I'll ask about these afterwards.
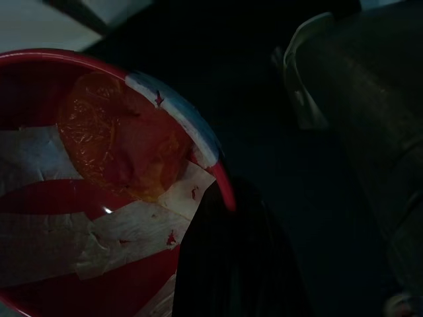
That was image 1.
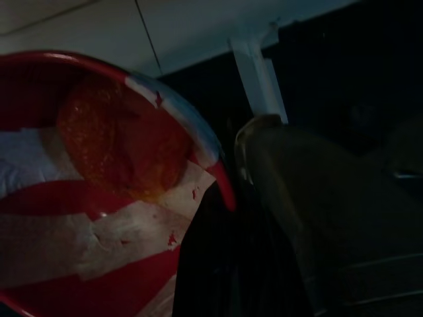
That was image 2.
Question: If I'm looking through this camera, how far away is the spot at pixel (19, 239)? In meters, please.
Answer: roughly 0.126 meters

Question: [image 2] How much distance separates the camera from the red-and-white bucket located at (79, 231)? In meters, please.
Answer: roughly 0.143 meters

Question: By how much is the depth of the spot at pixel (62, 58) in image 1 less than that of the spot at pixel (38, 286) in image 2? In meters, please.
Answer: 0.056 meters

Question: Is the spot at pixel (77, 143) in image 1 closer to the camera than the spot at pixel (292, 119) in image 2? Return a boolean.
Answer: true

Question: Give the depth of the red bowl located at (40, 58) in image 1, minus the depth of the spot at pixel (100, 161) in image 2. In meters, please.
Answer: -0.056 meters

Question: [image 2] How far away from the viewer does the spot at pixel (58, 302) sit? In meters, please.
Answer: roughly 0.124 meters

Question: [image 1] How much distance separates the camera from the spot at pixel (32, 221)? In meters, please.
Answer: roughly 0.136 meters

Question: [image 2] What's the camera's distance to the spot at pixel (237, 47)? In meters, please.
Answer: roughly 0.397 meters

